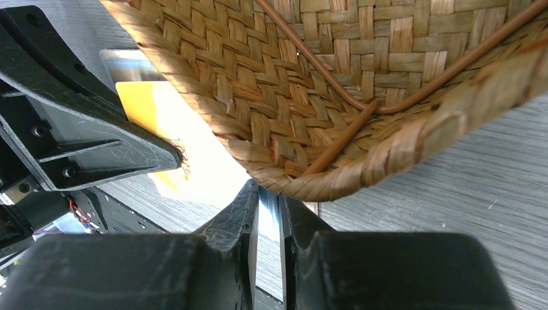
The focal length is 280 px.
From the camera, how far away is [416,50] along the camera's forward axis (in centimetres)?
8.8

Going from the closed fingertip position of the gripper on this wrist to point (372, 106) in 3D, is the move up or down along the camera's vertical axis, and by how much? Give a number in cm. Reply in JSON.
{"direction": "up", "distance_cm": 3.4}

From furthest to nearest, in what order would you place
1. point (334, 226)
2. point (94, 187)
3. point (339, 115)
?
point (94, 187) > point (334, 226) > point (339, 115)

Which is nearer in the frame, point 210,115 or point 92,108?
point 210,115

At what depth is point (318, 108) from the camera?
0.093 meters

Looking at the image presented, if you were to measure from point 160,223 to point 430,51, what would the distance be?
0.289 metres

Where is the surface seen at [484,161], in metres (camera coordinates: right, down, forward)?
(0.071, 0.002, 0.094)

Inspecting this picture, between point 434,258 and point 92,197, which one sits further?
point 92,197

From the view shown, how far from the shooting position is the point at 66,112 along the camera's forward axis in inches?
6.19

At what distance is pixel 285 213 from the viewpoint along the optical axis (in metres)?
0.100

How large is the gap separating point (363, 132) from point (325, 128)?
1.1 cm

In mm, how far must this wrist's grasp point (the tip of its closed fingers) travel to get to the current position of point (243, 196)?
33

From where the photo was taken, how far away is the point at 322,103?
9.6 centimetres

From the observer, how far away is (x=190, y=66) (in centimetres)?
7.0

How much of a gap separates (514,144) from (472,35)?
0.037 m

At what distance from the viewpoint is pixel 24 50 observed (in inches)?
6.08

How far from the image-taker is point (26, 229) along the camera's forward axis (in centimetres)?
37.3

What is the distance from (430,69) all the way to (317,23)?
0.138ft

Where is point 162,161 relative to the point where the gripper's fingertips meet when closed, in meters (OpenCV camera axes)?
(-0.067, -0.014, 0.023)

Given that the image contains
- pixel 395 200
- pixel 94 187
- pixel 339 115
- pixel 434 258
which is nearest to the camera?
pixel 434 258

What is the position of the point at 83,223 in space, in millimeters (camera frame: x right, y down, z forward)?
(-311, 110, 448)

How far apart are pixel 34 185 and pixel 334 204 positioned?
0.598 feet

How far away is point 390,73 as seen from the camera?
0.314 ft

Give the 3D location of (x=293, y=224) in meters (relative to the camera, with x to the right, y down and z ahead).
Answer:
(0.006, 0.022, 0.088)

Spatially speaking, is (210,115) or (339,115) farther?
(339,115)

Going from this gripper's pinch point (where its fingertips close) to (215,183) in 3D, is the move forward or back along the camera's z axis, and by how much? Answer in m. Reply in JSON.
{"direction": "forward", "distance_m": 0.031}

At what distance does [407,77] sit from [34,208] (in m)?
0.489
